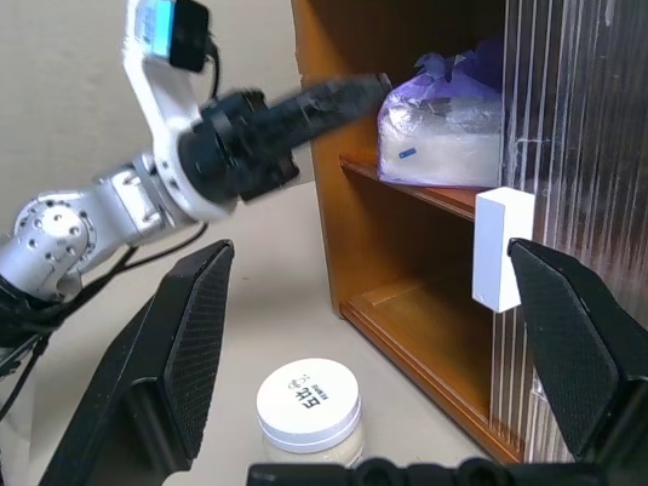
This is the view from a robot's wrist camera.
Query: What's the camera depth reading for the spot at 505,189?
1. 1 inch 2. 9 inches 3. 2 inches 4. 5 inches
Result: 2. 9 inches
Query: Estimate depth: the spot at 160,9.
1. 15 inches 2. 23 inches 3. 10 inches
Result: 3. 10 inches
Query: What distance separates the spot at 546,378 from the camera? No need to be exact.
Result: 4 inches
